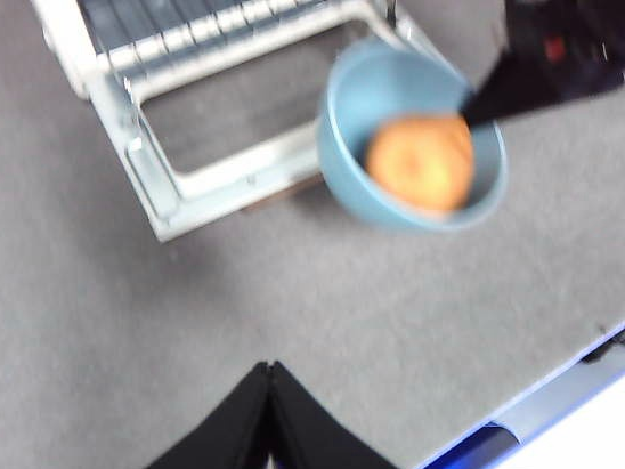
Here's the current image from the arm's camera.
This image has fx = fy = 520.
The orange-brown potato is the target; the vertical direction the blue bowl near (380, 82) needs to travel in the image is down.
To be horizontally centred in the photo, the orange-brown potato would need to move left.
